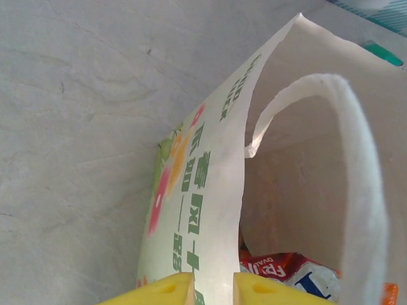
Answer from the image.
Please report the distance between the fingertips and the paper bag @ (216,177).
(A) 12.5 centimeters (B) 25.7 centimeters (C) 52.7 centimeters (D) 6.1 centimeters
D
